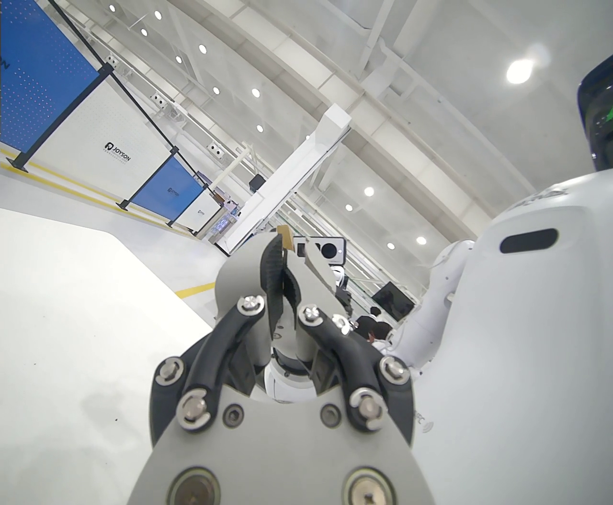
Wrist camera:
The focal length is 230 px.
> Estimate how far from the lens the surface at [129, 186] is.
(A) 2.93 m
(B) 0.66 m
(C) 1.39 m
A
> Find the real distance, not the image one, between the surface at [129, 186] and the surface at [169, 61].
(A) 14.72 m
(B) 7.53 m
B
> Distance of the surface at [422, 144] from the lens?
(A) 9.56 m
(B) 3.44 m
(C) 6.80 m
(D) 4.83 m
C
